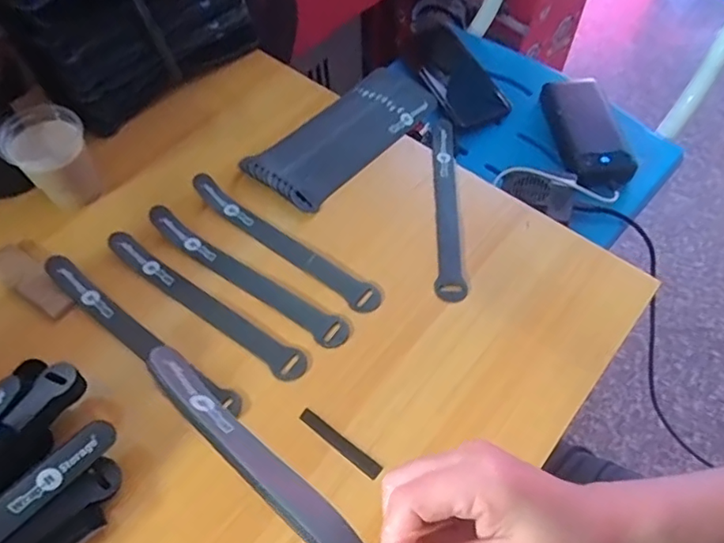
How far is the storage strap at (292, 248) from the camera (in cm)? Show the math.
Opposite edges: (192, 184), (378, 306)
Physical size ≈ 19.5 cm
Size in the image = √((378 - 192)² + (306 - 184)²) = 222 px
Focal length ≈ 550 px
Depth = focal length × physical size / size in the image = 550 × 19.5 / 222 = 48.3 cm
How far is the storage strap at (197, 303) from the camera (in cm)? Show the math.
Opposite edges: (108, 239), (304, 373)
Physical size ≈ 19.5 cm
Size in the image = √((304 - 108)² + (373 - 239)²) = 237 px
Depth = focal length × physical size / size in the image = 550 × 19.5 / 237 = 45.3 cm
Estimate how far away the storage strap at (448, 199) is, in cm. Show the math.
Opposite edges: (447, 120), (452, 302)
Physical size ≈ 17.0 cm
Size in the image = √((452 - 447)² + (302 - 120)²) = 182 px
Depth = focal length × physical size / size in the image = 550 × 17.0 / 182 = 51.4 cm
